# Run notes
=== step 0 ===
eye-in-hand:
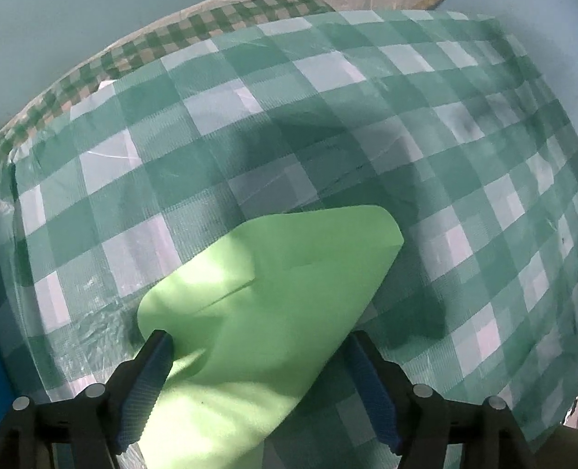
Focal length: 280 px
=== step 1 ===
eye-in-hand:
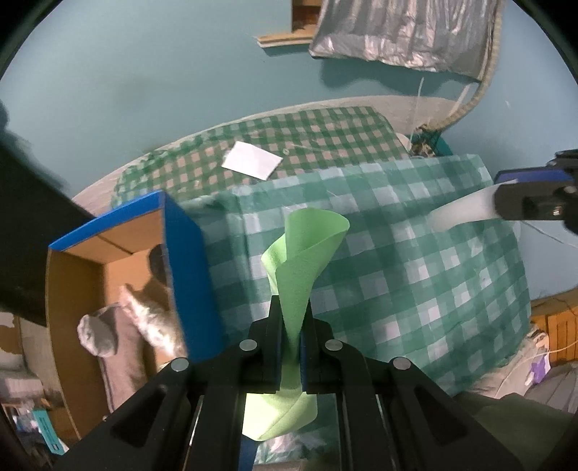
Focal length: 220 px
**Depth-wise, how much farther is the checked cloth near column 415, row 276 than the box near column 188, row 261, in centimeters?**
5.7 cm

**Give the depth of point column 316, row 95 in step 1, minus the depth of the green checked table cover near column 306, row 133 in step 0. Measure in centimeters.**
58.4 cm

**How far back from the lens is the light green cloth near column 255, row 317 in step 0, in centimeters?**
10.9 cm

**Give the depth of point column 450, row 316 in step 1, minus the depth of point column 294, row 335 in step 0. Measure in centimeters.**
14.0 cm

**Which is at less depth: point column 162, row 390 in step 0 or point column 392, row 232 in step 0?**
point column 162, row 390 in step 0

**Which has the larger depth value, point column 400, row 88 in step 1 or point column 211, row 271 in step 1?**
point column 400, row 88 in step 1

